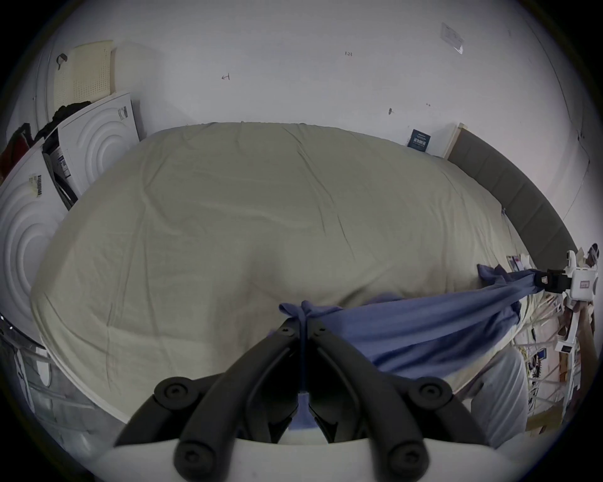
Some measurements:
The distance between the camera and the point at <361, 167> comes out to 51.2 centimetres.
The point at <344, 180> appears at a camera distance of 43.6 centimetres.
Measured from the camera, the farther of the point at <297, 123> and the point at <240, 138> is the point at <297, 123>.
